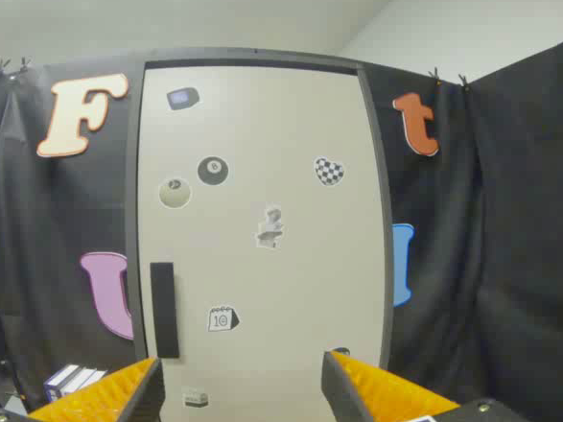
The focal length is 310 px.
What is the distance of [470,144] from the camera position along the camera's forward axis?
95.0 centimetres

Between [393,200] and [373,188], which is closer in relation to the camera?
[373,188]

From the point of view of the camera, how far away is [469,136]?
3.139 feet

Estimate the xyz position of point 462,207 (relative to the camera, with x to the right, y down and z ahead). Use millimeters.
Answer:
(593, -25, 906)

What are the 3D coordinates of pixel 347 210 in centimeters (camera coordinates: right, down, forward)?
(9.1, -0.2, 42.6)

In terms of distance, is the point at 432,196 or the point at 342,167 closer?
the point at 342,167

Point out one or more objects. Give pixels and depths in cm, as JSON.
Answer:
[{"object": "tall pale cabinet", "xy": [261, 263], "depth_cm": 39.9}, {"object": "dark vertical handle", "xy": [165, 311], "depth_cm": 35.9}]

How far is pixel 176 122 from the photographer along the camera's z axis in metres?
0.405

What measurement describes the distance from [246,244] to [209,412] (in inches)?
11.78

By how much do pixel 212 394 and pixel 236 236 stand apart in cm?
26.6

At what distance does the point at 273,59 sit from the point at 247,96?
0.299 feet

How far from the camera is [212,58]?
429 mm

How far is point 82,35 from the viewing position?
4.950ft

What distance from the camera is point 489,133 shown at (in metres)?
0.907

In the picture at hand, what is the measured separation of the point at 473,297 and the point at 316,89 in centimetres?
91.2

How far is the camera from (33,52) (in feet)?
4.735

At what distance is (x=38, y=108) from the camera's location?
2.477 ft

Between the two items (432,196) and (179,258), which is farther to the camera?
(432,196)
